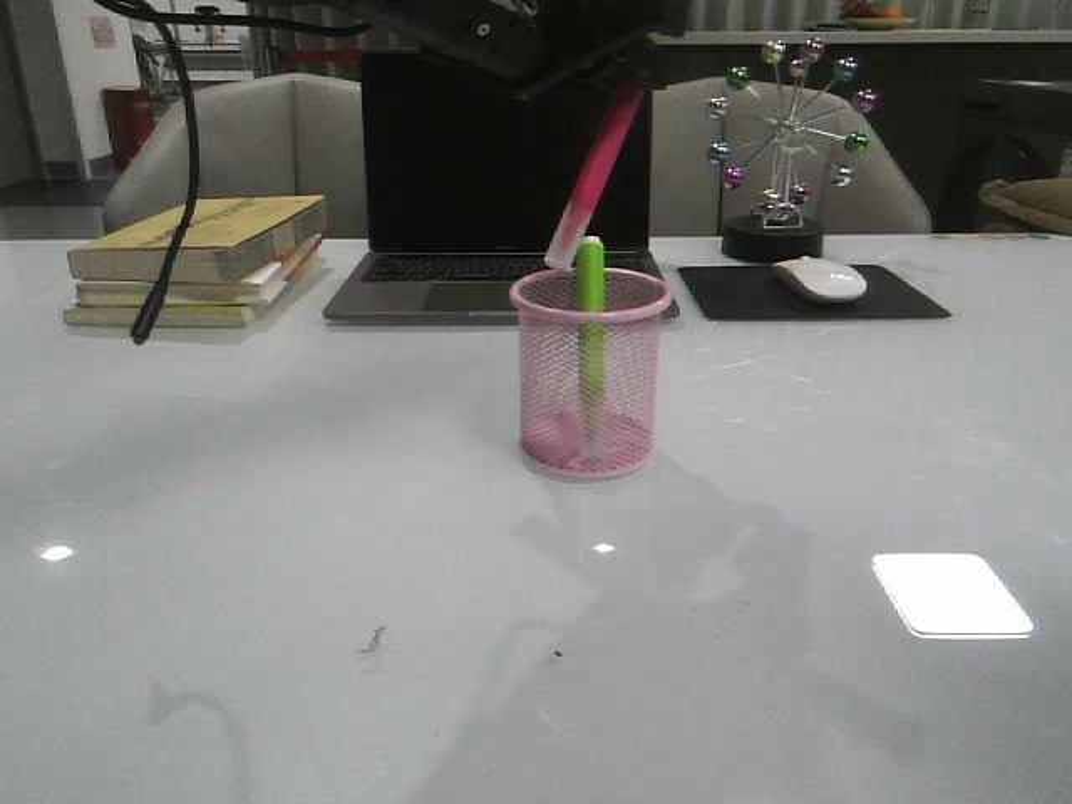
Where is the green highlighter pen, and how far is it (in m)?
(590, 255), 0.483 m
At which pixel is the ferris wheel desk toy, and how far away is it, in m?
(757, 146), 1.123 m
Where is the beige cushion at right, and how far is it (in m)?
(1047, 201), 1.562 m
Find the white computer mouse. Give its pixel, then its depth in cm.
(828, 280), 73.1 cm
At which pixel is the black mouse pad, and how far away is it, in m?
(794, 288), 0.738 m
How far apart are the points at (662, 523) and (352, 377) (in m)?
0.28
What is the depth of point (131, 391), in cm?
58.4
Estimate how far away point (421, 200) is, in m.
0.87
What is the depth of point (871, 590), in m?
0.37
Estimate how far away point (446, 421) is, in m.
0.54
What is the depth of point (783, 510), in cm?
43.8
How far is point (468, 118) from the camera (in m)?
0.85
